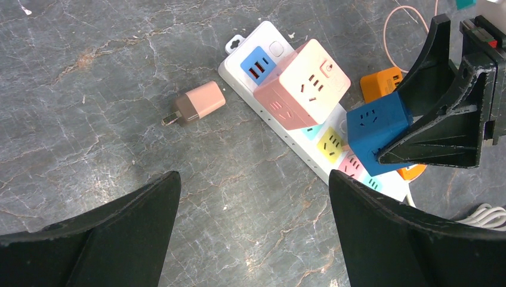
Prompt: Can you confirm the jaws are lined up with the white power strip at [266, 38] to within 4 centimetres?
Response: yes

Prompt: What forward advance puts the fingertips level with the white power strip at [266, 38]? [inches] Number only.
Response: 7.4

